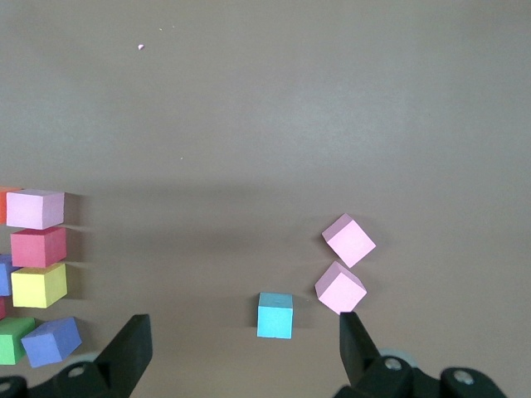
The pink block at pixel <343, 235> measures eight centimetres across.
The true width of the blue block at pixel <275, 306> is six centimetres.
